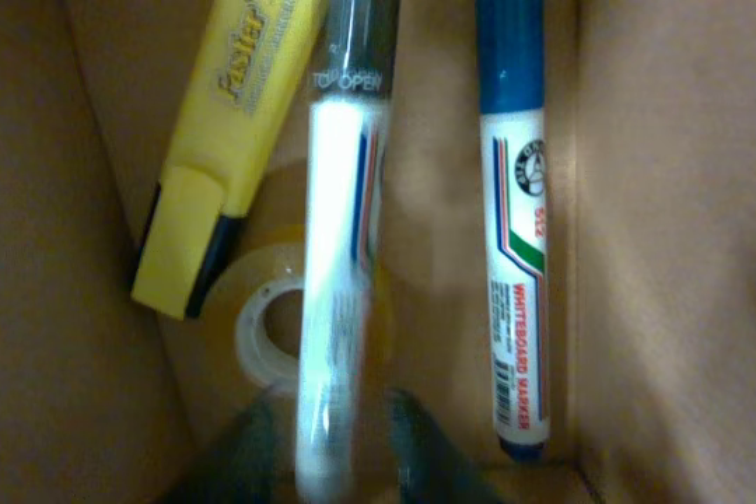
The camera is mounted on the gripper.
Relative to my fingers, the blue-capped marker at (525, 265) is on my right.
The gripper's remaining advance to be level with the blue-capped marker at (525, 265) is 3.4cm.
